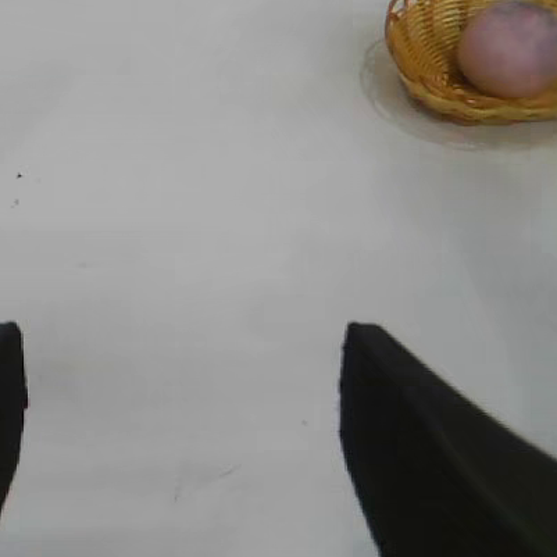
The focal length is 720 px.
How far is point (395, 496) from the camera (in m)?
0.10
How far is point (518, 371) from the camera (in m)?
0.31
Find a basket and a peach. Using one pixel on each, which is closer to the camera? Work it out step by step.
Basket: at (425, 52), depth ≈ 42.6 cm
Peach: at (516, 49), depth ≈ 38.4 cm
Compare the depths: 38.4 < 42.6
Answer: peach
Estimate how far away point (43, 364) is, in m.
0.31
